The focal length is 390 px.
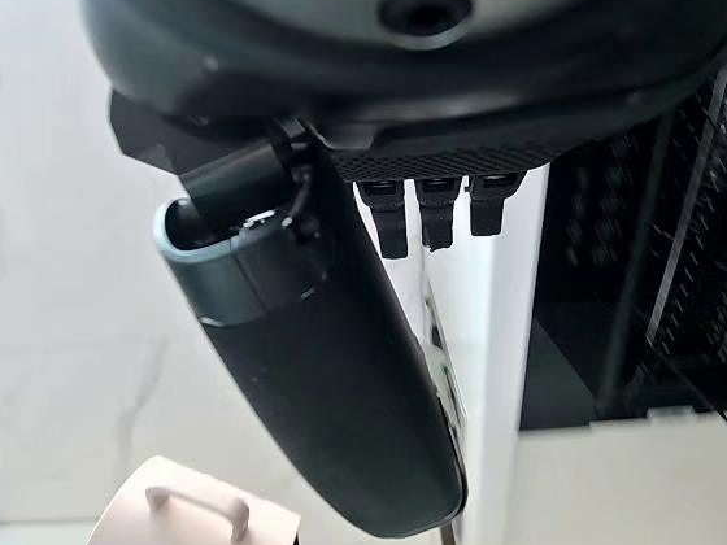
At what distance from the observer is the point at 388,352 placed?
0.078 m

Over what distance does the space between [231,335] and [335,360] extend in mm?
19

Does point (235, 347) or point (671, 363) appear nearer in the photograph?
point (235, 347)

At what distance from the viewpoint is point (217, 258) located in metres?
0.063

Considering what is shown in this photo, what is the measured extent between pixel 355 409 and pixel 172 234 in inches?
1.84

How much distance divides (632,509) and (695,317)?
1.156ft

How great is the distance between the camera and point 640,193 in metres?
0.379

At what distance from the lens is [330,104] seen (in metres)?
0.052

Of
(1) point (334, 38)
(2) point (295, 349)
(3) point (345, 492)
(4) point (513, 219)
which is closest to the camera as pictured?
(1) point (334, 38)

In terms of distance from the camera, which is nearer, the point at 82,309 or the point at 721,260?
the point at 721,260

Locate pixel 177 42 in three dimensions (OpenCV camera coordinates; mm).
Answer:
(-21, -27, 47)

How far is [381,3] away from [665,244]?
48.4 centimetres

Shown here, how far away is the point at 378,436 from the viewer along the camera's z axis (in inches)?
3.27

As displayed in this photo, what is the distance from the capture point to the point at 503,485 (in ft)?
1.697

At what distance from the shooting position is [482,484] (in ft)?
1.681

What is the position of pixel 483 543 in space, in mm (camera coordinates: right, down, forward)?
(179, 401, 573)

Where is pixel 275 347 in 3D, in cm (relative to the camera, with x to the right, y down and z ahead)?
(-1.5, 1.3, 7.0)

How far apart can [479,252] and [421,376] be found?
32.2cm

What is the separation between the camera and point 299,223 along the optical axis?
6.3cm

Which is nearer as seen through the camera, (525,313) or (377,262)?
(377,262)

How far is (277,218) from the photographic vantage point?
62 mm

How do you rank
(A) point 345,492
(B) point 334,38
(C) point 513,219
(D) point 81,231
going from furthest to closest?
(D) point 81,231
(C) point 513,219
(A) point 345,492
(B) point 334,38

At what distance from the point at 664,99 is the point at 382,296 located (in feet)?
0.174
